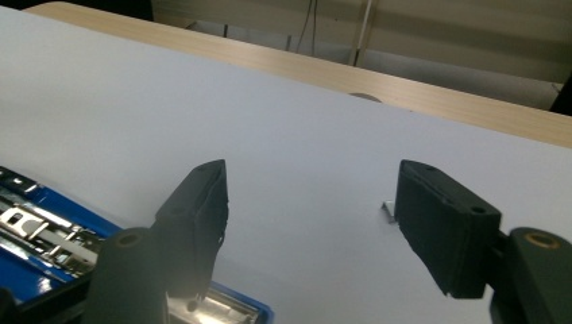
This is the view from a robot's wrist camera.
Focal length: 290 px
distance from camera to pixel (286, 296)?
15.7 centimeters.

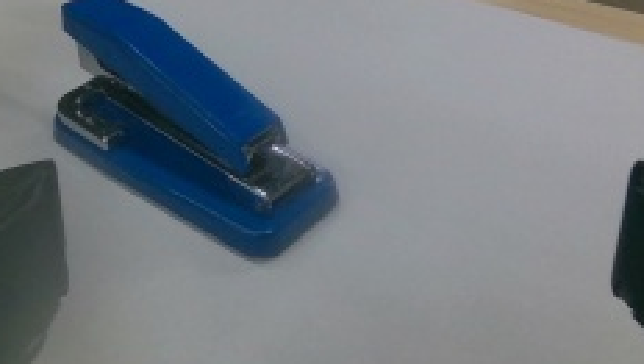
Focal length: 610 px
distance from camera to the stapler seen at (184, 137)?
23.2 centimeters.

